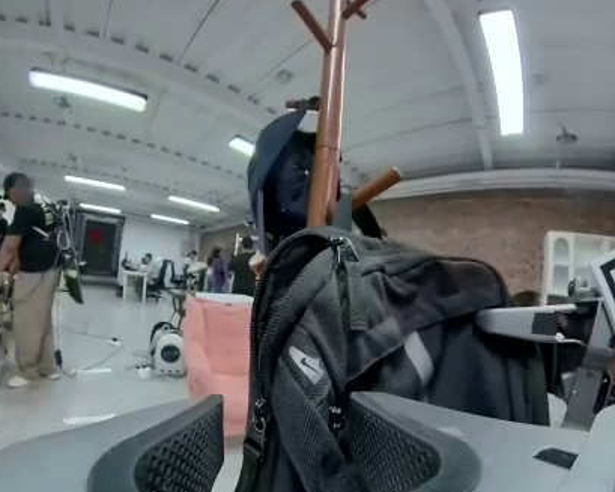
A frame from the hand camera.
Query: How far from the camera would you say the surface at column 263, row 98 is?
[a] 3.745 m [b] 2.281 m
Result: [b]
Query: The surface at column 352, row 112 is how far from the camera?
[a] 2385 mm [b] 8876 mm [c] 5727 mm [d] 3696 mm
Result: [a]
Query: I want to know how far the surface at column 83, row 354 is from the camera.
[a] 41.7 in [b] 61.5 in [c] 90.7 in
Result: [b]
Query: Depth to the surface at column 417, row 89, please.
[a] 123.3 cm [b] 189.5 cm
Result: [b]
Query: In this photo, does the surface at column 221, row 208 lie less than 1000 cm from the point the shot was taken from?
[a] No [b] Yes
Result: [b]
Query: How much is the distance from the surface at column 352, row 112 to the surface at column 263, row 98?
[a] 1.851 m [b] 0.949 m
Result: [b]
